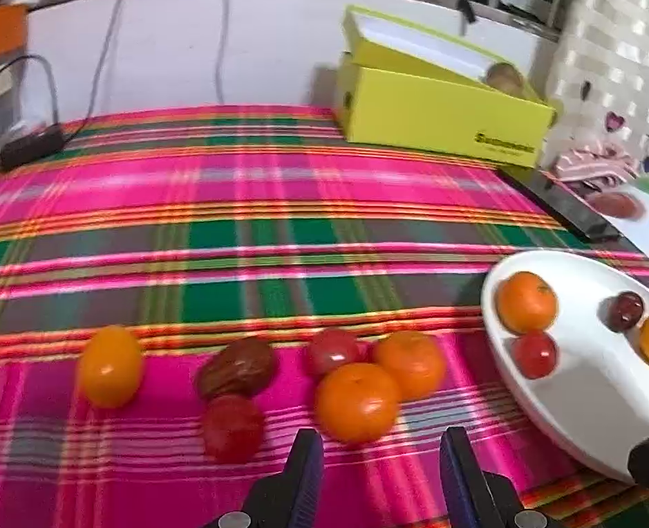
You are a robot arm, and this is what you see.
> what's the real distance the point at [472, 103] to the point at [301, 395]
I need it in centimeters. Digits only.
42.9
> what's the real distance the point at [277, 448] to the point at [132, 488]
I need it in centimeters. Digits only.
6.8
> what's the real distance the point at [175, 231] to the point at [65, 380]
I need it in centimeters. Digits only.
14.5
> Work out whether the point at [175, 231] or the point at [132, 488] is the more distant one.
point at [175, 231]
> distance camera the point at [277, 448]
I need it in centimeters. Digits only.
17.4
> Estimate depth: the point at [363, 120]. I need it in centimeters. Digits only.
48.7
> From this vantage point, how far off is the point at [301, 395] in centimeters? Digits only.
19.8
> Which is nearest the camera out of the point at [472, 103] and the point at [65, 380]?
point at [65, 380]
